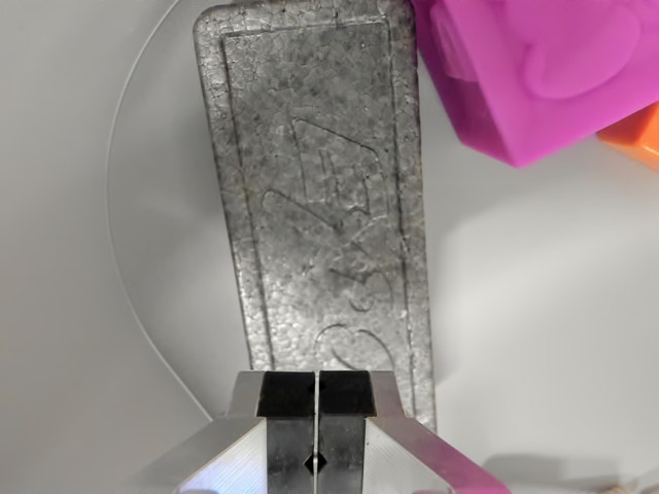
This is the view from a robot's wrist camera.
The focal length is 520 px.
Q1. Distance of point x=25, y=117 from the lens in centimeters? Roughly is fine.
A1. 14 cm

Q2. How far do you reckon point x=25, y=117 is from point x=343, y=295 in centimeters? Roughly is fine.
A2. 10 cm

Q3. If I'm looking through this camera, how far away is point x=640, y=397 in centimeters? Roughly is fine.
A3. 18 cm

Q4. Quick one: depth of point x=173, y=334 in centimeters? Roughly is fine.
A4. 16 cm

Q5. how far away is point x=171, y=27 from the camera in this shot
[centimeters] Roughly is fine.
A5. 14 cm

Q6. Is distance camera to point x=18, y=19 smaller than 20 cm? (Y/N)
A6. Y

Q7. how about point x=343, y=295, is it farther than 6 cm from the camera
(Y/N)
A7. Y

